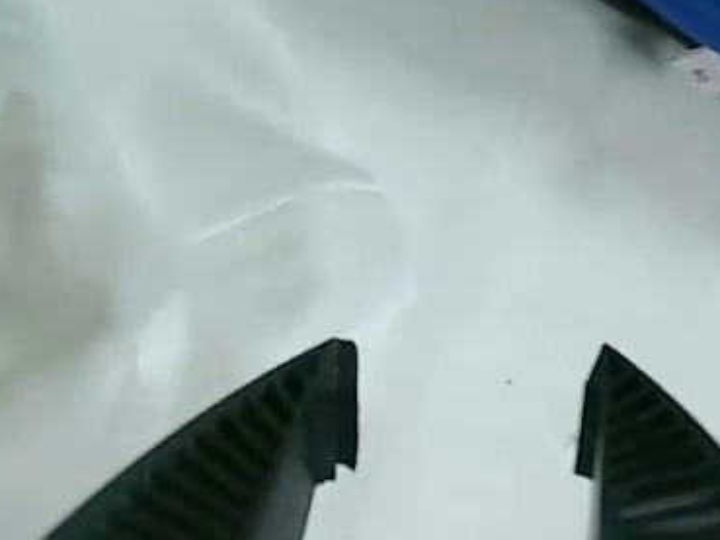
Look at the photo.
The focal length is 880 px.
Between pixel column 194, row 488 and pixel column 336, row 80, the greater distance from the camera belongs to pixel column 336, row 80.
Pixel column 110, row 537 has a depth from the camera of 9.3 cm.
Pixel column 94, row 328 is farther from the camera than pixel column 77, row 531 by 10.0 cm.
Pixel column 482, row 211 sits 21.0 cm from the camera.
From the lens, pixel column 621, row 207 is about 21.8 cm away.
